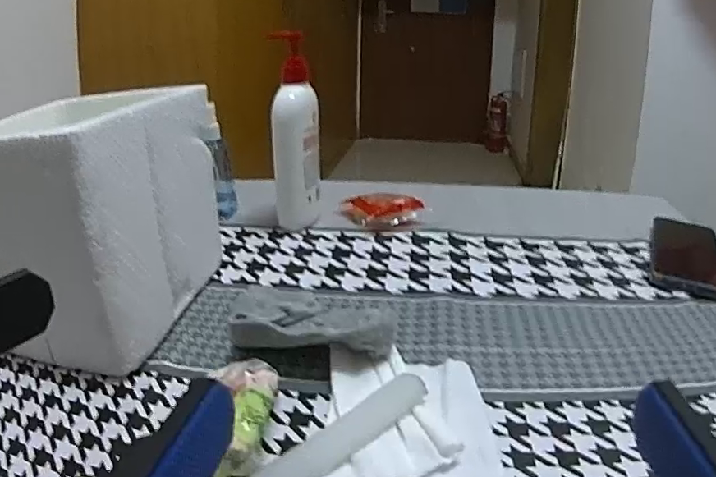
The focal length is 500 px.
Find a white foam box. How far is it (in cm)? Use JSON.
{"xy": [80, 224], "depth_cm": 22.8}
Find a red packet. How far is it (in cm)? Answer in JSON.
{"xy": [384, 208], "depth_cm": 50.4}
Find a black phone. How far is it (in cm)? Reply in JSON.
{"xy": [685, 258], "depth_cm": 44.9}
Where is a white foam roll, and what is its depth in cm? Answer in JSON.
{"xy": [343, 442], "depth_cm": 24.0}
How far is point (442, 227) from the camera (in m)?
0.526
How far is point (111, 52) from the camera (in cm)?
136.8
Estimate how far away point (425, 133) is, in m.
4.020
